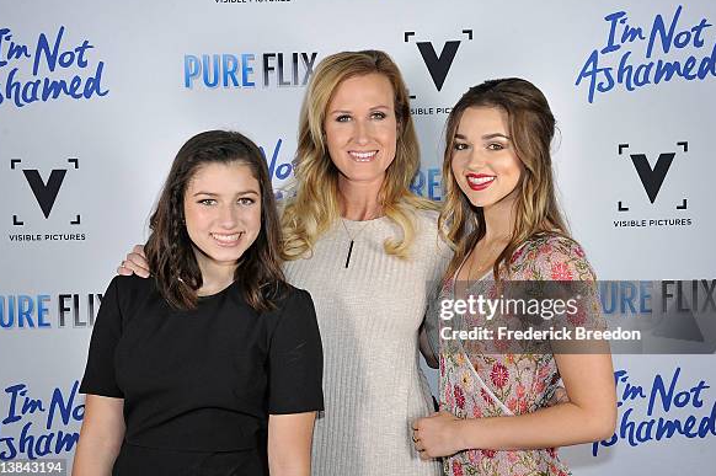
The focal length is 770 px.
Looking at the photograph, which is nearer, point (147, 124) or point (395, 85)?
point (395, 85)

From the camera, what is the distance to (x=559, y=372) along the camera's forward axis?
1.48 metres

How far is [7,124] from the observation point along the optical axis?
2469mm

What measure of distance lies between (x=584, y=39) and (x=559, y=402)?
51.5 inches

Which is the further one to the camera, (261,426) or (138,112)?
(138,112)

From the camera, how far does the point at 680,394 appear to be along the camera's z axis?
242 cm

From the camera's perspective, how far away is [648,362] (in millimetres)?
2426

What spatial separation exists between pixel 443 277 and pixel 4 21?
5.55 feet

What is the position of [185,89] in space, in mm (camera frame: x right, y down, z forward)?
(-548, -472, 2437)

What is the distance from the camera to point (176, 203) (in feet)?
4.70

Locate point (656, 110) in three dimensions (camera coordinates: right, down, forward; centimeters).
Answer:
(92, -40, 238)

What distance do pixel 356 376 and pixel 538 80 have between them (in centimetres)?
119

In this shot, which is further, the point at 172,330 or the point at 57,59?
the point at 57,59

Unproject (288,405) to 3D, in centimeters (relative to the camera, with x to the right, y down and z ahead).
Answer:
(-12, 29, 133)

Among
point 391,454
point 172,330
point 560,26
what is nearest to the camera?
point 172,330

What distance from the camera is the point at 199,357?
1.33m

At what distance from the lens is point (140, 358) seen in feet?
4.38

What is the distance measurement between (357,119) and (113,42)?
104 centimetres

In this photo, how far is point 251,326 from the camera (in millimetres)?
1356

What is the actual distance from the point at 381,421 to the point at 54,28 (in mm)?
1659

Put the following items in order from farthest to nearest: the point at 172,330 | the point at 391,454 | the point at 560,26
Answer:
the point at 560,26, the point at 391,454, the point at 172,330

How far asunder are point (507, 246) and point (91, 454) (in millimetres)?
878

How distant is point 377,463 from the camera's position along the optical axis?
1.69m
